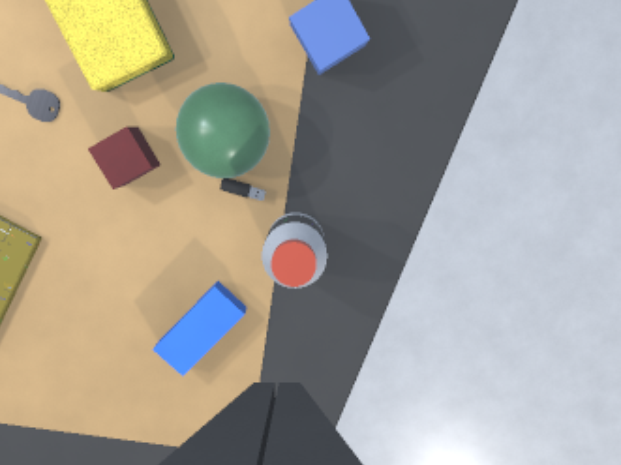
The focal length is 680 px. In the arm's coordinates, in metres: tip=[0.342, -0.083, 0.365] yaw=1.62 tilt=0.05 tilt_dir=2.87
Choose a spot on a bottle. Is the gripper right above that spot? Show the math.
Bottle: at (295, 250)
Where the gripper would land: (297, 210)
Gap right in the image ≈ 0.000 m
Gap up in the image ≈ -0.015 m
Image right, in the arm's axes = (cos(yaw), sin(yaw)) = (cos(1.62), sin(1.62)) = (-0.049, 0.999)
Image up, in the arm's axes = (-sin(yaw), cos(yaw)) = (-0.999, -0.049)
Move = gap right × image right + gap up × image up = 0.000 × (-0.049, 0.999) + (-0.015) × (-0.999, -0.049) = (0.015, 0.001) m
Goal = tip + move = (0.342, -0.083) + (0.015, 0.001) = (0.357, -0.082) m
Length of the move = √(0.015² + 0.001²) = 0.015 m
Lined up (within 0.02 m)? 0.015 < 0.02, so yes
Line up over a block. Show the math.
Block: at (199, 329)
Where the gripper would land: (297, 210)
Gap right in the image ≈ -0.078 m
Gap up in the image ≈ -0.089 m
Image right, in the arm's axes = (cos(yaw), sin(yaw)) = (cos(1.62), sin(1.62)) = (-0.049, 0.999)
Image up, in the arm's axes = (-sin(yaw), cos(yaw)) = (-0.999, -0.049)
Move = gap right × image right + gap up × image up = -0.078 × (-0.049, 0.999) + (-0.089) × (-0.999, -0.049) = (0.093, -0.074) m
Goal = tip + move = (0.342, -0.083) + (0.093, -0.074) = (0.435, -0.157) m
Length of the move = √(0.093² + (-0.074)²) = 0.119 m
Lined up to begin with (within 0.02 m)? 0.119 ≥ 0.02, so no
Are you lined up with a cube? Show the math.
Cube: at (329, 29)
Where the gripper would land: (297, 210)
Gap right in the image ≈ 0.024 m
Gap up in the image ≈ 0.129 m
Image right, in the arm's axes = (cos(yaw), sin(yaw)) = (cos(1.62), sin(1.62)) = (-0.049, 0.999)
Image up, in the arm's axes = (-sin(yaw), cos(yaw)) = (-0.999, -0.049)
Move = gap right × image right + gap up × image up = 0.024 × (-0.049, 0.999) + 0.129 × (-0.999, -0.049) = (-0.130, 0.018) m
Goal = tip + move = (0.342, -0.083) + (-0.130, 0.018) = (0.212, -0.065) m
Length of the move = √((-0.130)² + 0.018²) = 0.131 m
Lined up (within 0.02 m)? 0.131 ≥ 0.02, so no
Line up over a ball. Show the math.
Ball: at (222, 130)
Where the gripper would land: (297, 210)
Gap right in the image ≈ -0.048 m
Gap up in the image ≈ 0.061 m
Image right, in the arm's axes = (cos(yaw), sin(yaw)) = (cos(1.62), sin(1.62)) = (-0.049, 0.999)
Image up, in the arm's axes = (-sin(yaw), cos(yaw)) = (-0.999, -0.049)
Move = gap right × image right + gap up × image up = -0.048 × (-0.049, 0.999) + 0.061 × (-0.999, -0.049) = (-0.059, -0.051) m
Goal = tip + move = (0.342, -0.083) + (-0.059, -0.051) = (0.283, -0.134) m
Length of the move = √((-0.059)² + (-0.051)²) = 0.078 m
Lined up to begin with (within 0.02 m)? 0.078 ≥ 0.02, so no
